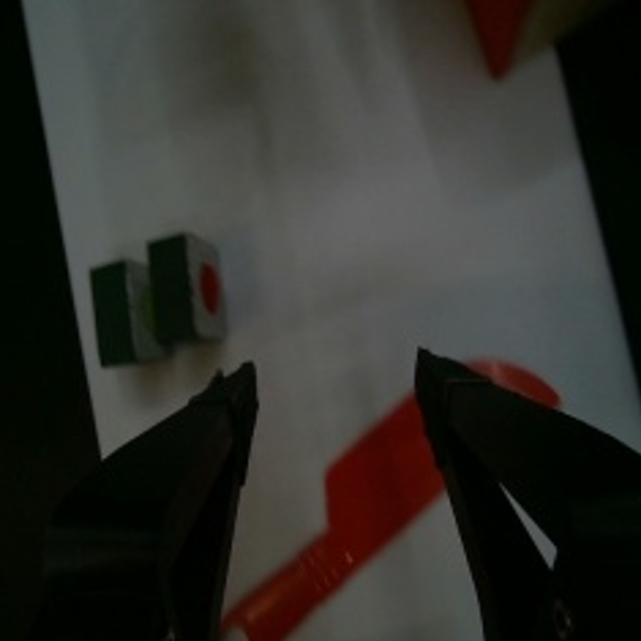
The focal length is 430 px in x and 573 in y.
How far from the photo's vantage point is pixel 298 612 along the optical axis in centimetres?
21.6

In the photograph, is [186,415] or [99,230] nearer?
[186,415]

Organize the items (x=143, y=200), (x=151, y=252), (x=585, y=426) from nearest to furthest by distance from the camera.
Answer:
1. (x=585, y=426)
2. (x=151, y=252)
3. (x=143, y=200)

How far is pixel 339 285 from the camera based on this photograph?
0.721ft

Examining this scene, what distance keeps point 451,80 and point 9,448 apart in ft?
0.953

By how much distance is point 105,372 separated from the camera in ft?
0.778

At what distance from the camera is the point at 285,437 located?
0.220m

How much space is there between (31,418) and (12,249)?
0.076 meters

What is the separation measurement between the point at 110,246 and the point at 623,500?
9.67 inches

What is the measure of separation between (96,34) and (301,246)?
0.156 metres

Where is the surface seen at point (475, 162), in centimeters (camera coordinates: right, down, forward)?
(7.7, -5.9, 21.2)

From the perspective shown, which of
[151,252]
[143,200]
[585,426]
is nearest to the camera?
[585,426]

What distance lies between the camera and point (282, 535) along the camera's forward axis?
219 mm

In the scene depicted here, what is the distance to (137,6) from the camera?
244 millimetres

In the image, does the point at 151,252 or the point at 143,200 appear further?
the point at 143,200

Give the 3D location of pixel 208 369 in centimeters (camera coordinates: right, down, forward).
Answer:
(-6.0, 2.0, 22.8)

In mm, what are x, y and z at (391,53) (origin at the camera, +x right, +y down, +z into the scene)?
(37, -103, 221)

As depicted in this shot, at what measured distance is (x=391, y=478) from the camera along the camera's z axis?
212mm

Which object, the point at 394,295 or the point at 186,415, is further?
the point at 394,295

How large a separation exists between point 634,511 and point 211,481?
0.269 feet

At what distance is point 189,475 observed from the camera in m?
0.083

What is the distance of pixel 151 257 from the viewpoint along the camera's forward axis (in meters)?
0.198

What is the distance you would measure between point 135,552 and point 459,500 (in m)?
0.083
